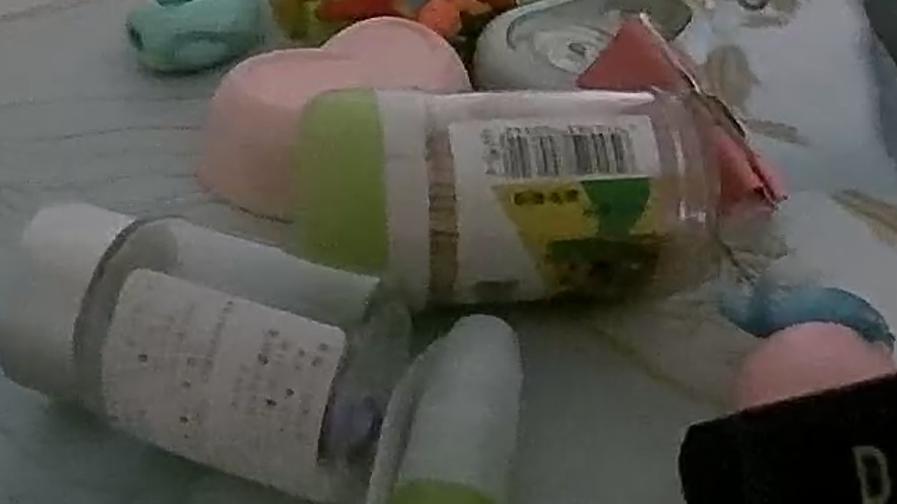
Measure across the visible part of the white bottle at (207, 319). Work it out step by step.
Actual span ≈ 3.5 cm
Edge pixels: (165, 448), (235, 237)
Apparent span = sqrt((235 - 165)^2 + (448 - 237)^2) = 222 px
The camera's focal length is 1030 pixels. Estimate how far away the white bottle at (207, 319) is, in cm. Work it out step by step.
Distance from the camera = focal length * actual span / apparent span = 1030 * 3.5 / 222 = 16.2 cm
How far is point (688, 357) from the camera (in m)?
0.201
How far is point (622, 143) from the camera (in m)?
0.183
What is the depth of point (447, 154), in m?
0.177
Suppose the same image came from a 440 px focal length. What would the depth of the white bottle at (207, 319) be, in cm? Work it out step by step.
Distance from the camera = focal length * actual span / apparent span = 440 * 3.5 / 222 = 6.9 cm
